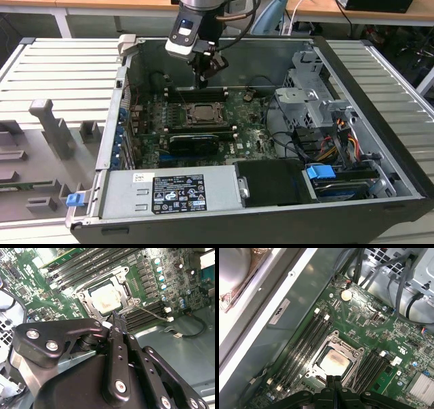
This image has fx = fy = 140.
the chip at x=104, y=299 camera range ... 22.1 cm
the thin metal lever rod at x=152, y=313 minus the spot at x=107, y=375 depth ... 17.3 cm
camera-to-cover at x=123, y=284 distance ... 21.5 cm
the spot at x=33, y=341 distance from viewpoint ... 6.6 cm
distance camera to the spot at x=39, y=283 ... 21.5 cm
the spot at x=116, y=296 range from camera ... 21.9 cm
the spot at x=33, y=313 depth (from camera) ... 24.5 cm
